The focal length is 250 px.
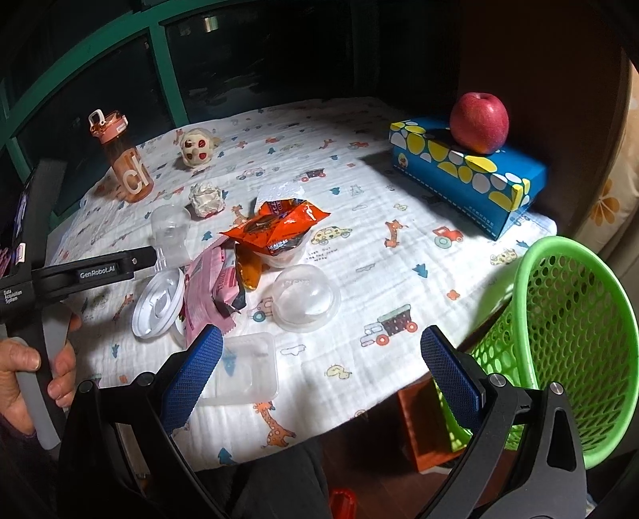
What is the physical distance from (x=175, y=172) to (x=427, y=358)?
1.985 ft

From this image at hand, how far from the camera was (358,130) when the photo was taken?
1.710 feet

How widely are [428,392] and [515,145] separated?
46.8cm

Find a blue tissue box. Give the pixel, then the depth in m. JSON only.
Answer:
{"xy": [467, 172], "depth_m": 0.251}

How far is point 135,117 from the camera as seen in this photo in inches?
18.37

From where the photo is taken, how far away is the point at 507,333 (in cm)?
18.0

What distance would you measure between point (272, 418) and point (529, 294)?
35.1 cm

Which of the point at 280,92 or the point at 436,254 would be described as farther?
the point at 280,92

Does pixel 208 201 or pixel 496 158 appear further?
pixel 208 201

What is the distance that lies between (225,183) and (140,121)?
43.6 centimetres

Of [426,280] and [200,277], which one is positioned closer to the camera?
[200,277]

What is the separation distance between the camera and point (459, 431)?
0.261 meters

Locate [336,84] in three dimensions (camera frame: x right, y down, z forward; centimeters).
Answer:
(4.9, -58.1, 67.5)

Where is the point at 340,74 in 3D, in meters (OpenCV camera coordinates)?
(0.062, -0.613, 0.653)

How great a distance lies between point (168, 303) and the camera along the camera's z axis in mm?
229

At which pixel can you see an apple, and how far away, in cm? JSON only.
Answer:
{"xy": [479, 116], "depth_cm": 21.1}

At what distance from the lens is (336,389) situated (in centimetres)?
18.1

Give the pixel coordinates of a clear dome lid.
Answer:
(306, 298)

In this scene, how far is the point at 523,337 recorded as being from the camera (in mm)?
134

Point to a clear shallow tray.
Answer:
[244, 369]

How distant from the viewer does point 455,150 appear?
260 millimetres
